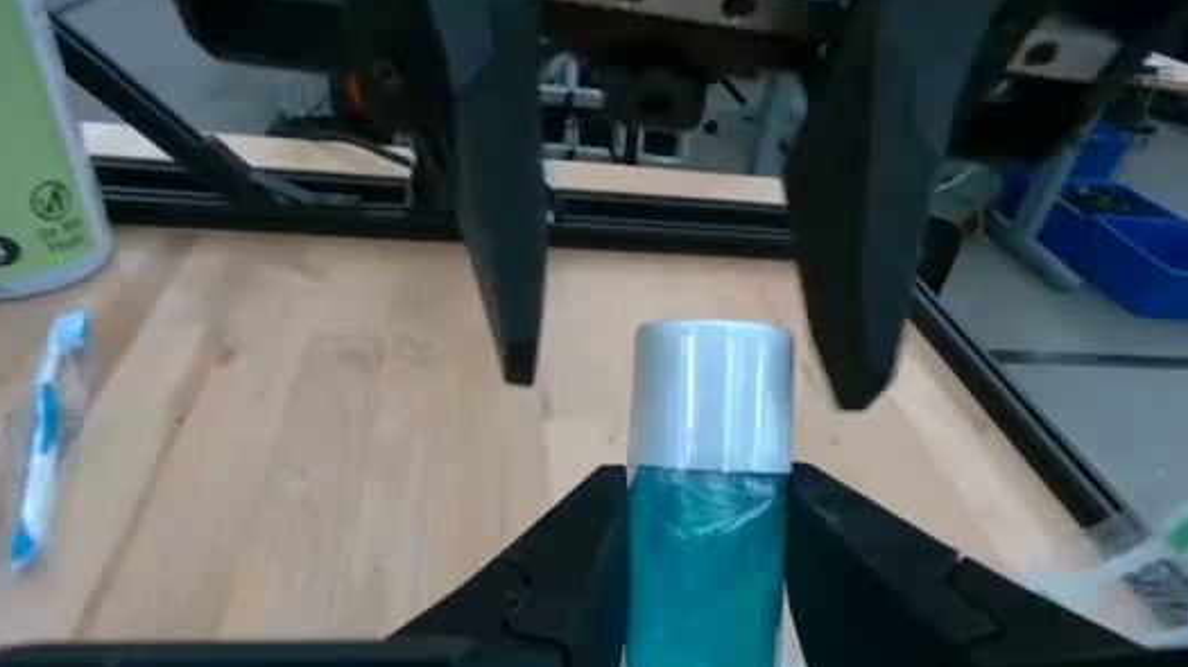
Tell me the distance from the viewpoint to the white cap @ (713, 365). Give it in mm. 96 millimeters
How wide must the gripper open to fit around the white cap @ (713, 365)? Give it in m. 0.022 meters
